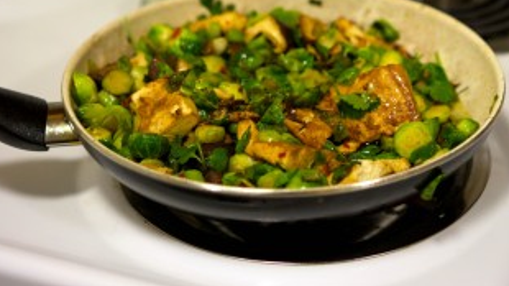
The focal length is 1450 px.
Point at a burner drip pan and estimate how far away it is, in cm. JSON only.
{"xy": [329, 230], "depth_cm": 84.1}
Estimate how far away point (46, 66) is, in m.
1.014
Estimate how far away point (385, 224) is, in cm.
84.6
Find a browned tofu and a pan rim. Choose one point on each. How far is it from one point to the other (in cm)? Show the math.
Browned tofu: pixel (385, 112), depth ≈ 85.6 cm
Pan rim: pixel (311, 191), depth ≈ 77.6 cm
Offset in the image plane ≈ 6.0 cm
Depth offset = 85.6 - 77.6 = 8.0 cm
Straight-line distance = sqrt(offset in the image plane^2 + depth offset^2) = sqrt(6.0^2 + 8.0^2) = 10.0 cm
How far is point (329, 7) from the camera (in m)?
0.982
